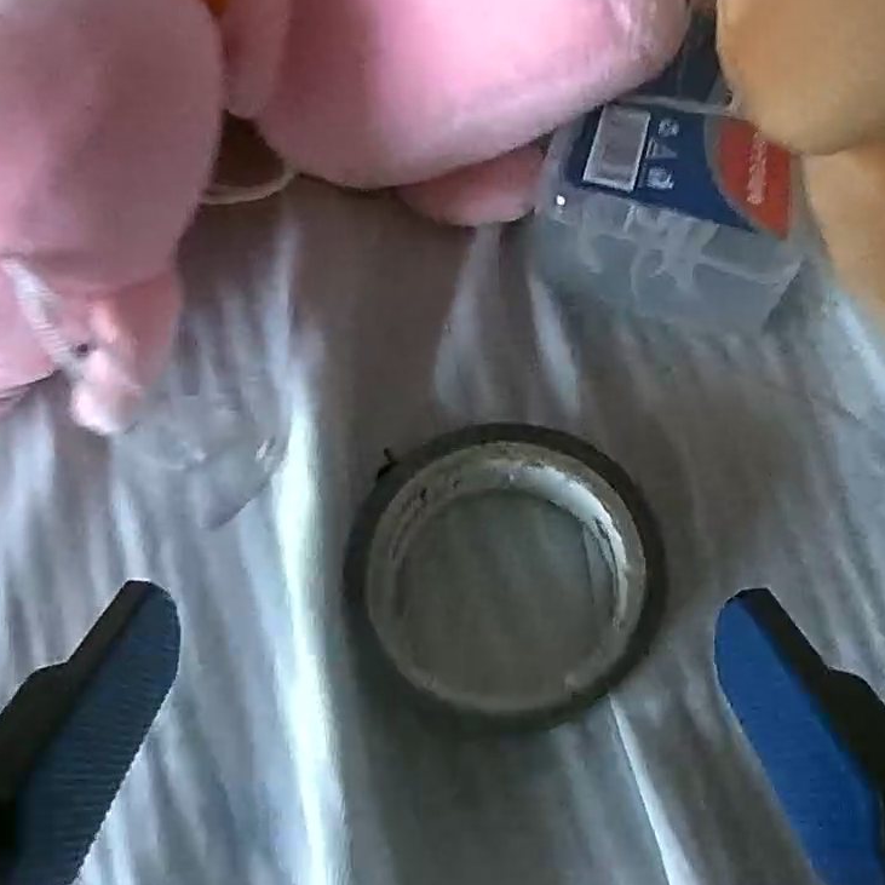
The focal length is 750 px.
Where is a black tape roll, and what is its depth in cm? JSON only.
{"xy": [499, 458], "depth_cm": 13.5}
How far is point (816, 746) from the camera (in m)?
0.074
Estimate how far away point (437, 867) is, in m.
0.111
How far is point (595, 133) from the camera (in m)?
0.148
